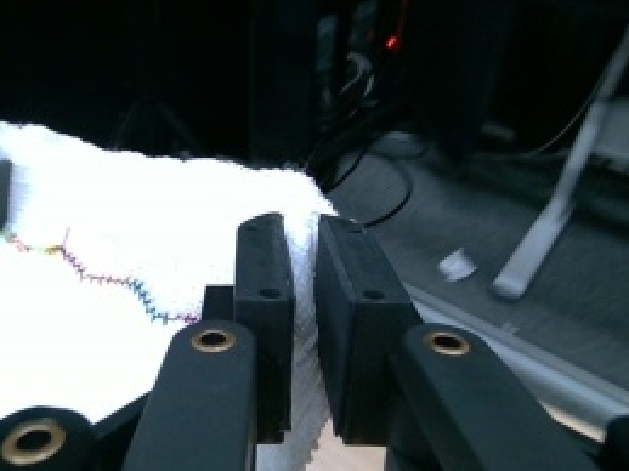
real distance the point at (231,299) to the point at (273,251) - 11 millimeters
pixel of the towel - (108,316)
